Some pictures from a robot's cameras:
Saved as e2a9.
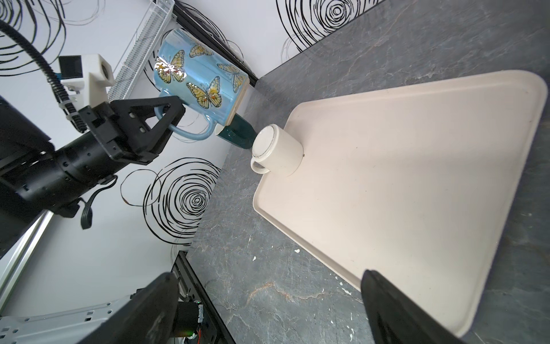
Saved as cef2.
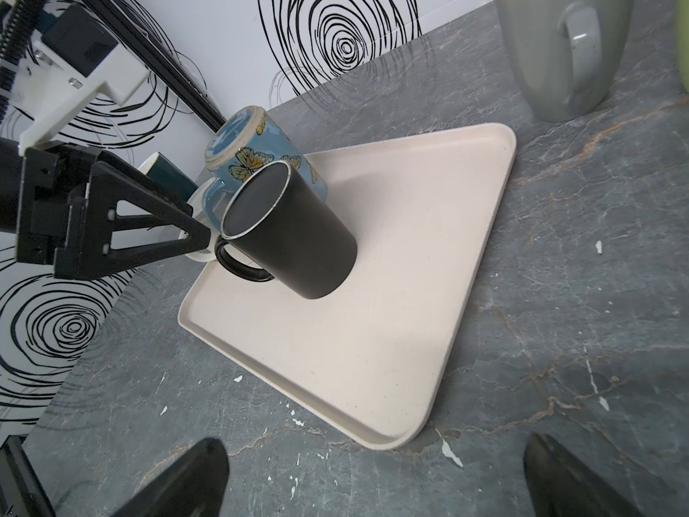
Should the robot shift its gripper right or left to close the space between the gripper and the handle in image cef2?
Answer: Left
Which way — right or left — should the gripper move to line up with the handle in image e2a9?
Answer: Left
